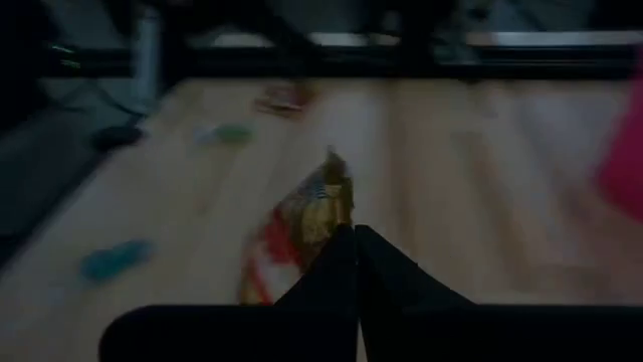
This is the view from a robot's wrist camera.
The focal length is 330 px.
<question>I want to know how far the surface at column 610, row 127 is from the camera. (in centimeters)</question>
<answer>The distance between the lens and the surface at column 610, row 127 is 36.5 cm.</answer>
<question>Of the two, the surface at column 407, row 280 and the surface at column 422, row 229, which is closest to the camera?</question>
<answer>Looking at the surface at column 407, row 280 and the surface at column 422, row 229, the camera sits closer to the surface at column 407, row 280.</answer>
<question>Checking: how far is the surface at column 262, row 196 from my camera right now, in centimeters?</question>
<answer>The picture puts the surface at column 262, row 196 at a depth of 31.4 cm.</answer>
<question>Let me know the depth of the surface at column 577, row 113. (in centimeters)</question>
<answer>Looking through the camera, the surface at column 577, row 113 is about 38.8 cm away.</answer>
